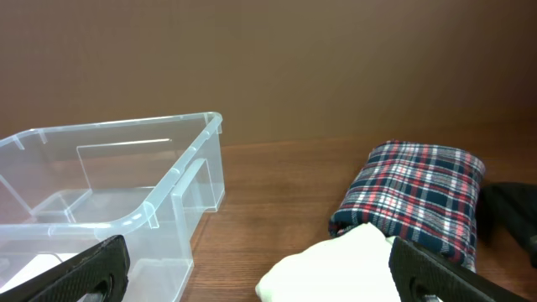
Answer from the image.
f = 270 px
Input: Camera-to-white cloth near (338, 272) range in centimeters? Use a full sentence.
Output: The distance between the lens and the white cloth near (338, 272) is 22.3cm.
Input: Determine the lateral and vertical displacement of the end effector required to align it with the white cloth near (338, 272) in the tool frame. Measure in centimeters. Use a full sentence.
Output: Lining the jaws up with the white cloth near (338, 272) requires a translation of 5.9cm to the right and 11.3cm down.
Input: Tell me whether the plaid cloth near (413, 192) is left or right of the end effector. Use a full sentence.
Output: The lateral correction needed for the plaid cloth near (413, 192) is to the right.
Input: How far is the plaid cloth near (413, 192) from me, looking through this camera in centimeters? Use a full sentence.
Output: The plaid cloth near (413, 192) lies at roughly 32.2cm from the camera.
